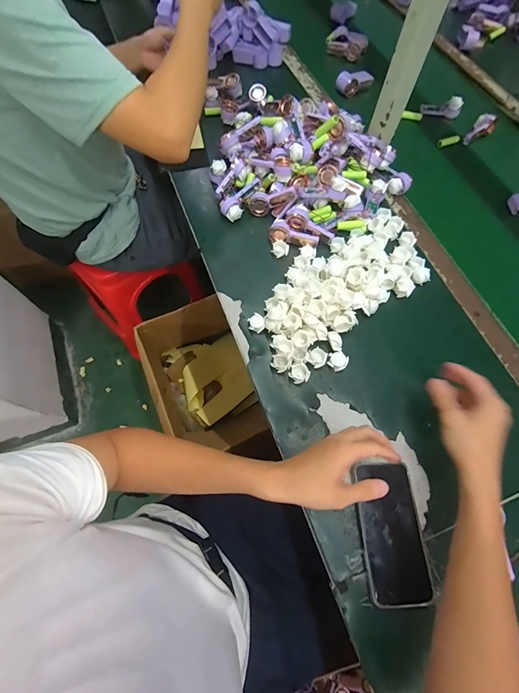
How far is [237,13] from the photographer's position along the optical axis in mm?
798

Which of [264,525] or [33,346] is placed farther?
[33,346]

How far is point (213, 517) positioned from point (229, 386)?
630 millimetres

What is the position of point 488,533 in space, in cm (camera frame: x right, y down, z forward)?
(24.3, 19.8, 33.7)

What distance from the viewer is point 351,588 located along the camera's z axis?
0.41m

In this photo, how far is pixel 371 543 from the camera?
0.43 meters

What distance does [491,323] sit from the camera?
55.6 cm

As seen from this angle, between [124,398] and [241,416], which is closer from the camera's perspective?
[241,416]

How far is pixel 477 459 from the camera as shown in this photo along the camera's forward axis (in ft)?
1.20

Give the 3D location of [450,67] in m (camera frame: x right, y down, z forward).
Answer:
(0.525, -0.765, 0.871)

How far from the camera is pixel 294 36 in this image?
1299mm

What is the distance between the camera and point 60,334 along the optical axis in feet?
4.35

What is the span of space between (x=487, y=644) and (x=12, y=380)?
1.09 meters

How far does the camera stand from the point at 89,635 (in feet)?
0.68

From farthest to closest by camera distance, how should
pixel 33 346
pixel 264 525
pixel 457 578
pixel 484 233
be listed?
pixel 33 346, pixel 484 233, pixel 264 525, pixel 457 578

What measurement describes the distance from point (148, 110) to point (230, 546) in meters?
0.67

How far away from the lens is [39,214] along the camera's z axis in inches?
26.70

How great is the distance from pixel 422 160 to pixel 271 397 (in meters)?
0.63

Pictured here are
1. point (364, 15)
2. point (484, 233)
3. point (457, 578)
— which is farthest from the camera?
point (364, 15)

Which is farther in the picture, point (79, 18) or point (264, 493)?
point (79, 18)

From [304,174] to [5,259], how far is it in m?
1.26

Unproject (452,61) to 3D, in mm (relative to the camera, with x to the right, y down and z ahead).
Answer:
(534, -785, 877)

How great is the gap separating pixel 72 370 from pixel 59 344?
0.13m
